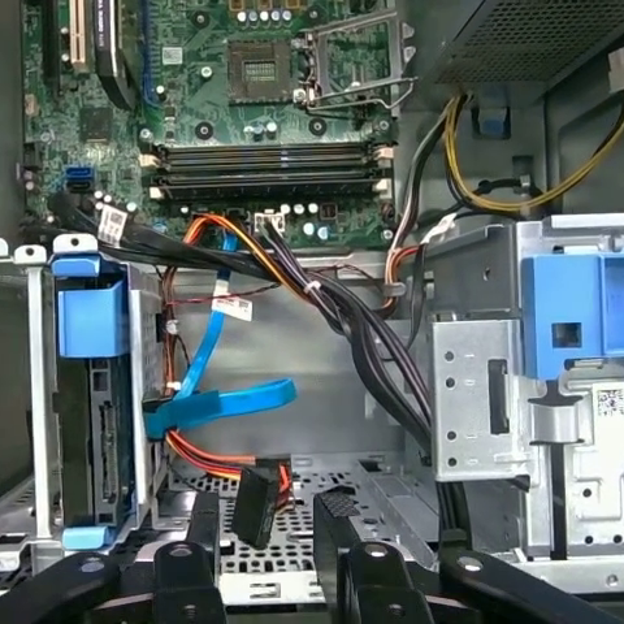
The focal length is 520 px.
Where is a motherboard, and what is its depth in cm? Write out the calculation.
Location: (170, 111)
Endpoints: (25, 124), (394, 124)
Span in the image = 394 - 25 = 369 px
Actual span ~ 24.4 cm
Depth = focal length * actual span / span in the image = 520 * 24.4 / 369 = 34.4 cm
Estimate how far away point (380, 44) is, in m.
0.338
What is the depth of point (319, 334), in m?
0.357
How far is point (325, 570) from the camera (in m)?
0.129
